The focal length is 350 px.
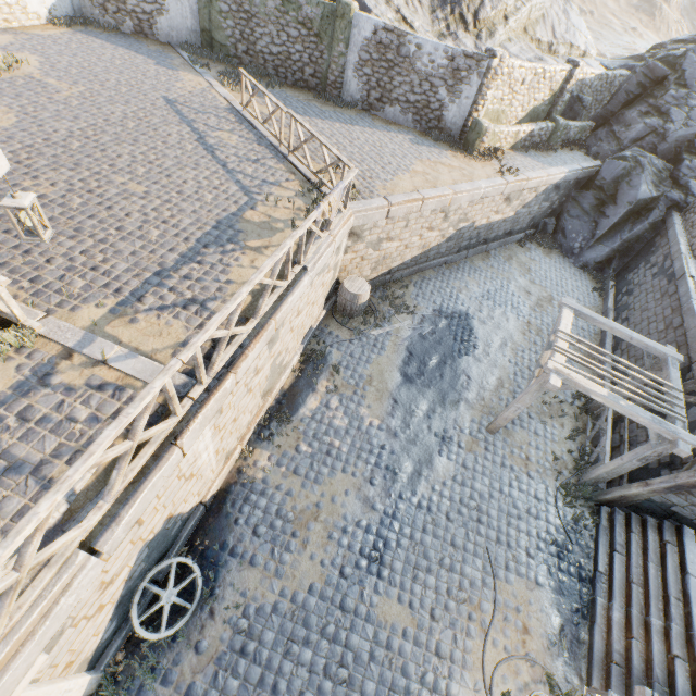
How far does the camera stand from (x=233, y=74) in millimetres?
14438

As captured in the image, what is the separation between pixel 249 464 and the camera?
8031mm

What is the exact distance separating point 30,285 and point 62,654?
5.67 metres

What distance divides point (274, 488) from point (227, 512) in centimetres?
108

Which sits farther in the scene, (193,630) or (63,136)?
(63,136)

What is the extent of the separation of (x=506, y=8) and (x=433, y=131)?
10560 mm

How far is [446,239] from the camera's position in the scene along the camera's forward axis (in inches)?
547

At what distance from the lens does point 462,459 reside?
30.8ft

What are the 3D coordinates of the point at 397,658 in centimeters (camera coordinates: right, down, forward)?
(93, 583, 653)

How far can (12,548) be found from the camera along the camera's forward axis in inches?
120

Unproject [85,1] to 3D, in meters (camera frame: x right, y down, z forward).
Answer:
(-11.55, -15.23, 15.30)

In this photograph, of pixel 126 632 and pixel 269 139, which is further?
pixel 269 139

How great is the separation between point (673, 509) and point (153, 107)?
18.7 m

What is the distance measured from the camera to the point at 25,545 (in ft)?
10.7

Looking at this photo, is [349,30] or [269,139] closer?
[269,139]

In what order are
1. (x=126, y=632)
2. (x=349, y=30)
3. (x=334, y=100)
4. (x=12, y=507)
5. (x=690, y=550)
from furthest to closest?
1. (x=334, y=100)
2. (x=349, y=30)
3. (x=690, y=550)
4. (x=126, y=632)
5. (x=12, y=507)

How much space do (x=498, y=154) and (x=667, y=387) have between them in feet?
38.9

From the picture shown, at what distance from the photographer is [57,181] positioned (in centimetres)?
820

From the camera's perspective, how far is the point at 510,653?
6.93 m

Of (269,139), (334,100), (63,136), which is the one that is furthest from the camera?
(334,100)

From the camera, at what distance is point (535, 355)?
12586mm

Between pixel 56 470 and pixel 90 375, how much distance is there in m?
1.46

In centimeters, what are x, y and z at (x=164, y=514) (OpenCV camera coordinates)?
(-300, 273, 570)
